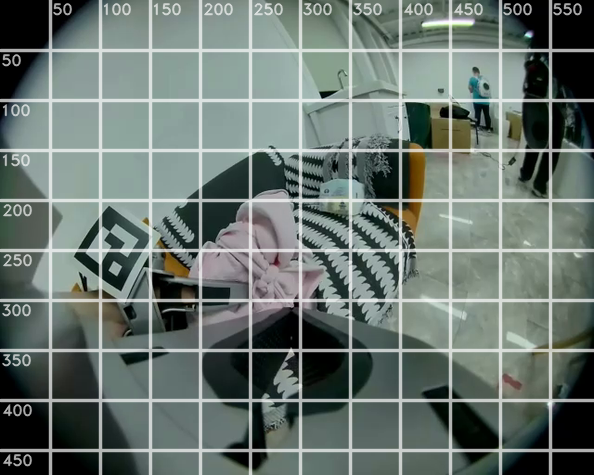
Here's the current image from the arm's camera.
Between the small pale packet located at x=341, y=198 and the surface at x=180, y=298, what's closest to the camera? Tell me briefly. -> The surface at x=180, y=298, I think.
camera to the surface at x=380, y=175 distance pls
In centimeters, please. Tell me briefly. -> That's 33.2 cm.
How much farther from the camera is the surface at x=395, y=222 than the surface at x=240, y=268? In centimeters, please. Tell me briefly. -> Approximately 15.5 cm.
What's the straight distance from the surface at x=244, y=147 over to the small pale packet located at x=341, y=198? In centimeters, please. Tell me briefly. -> I get 51.1 cm.
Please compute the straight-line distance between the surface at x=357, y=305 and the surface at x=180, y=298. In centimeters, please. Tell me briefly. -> I'd say 27.1 cm.
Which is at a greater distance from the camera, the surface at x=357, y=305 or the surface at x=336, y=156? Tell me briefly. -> The surface at x=336, y=156 is farther.
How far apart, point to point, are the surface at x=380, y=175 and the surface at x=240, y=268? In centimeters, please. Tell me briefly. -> About 40.4 cm apart.
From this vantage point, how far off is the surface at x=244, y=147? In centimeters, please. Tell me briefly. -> Looks like 56.1 cm.
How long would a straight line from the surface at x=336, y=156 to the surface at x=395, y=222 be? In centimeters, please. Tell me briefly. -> I'd say 27.0 cm.
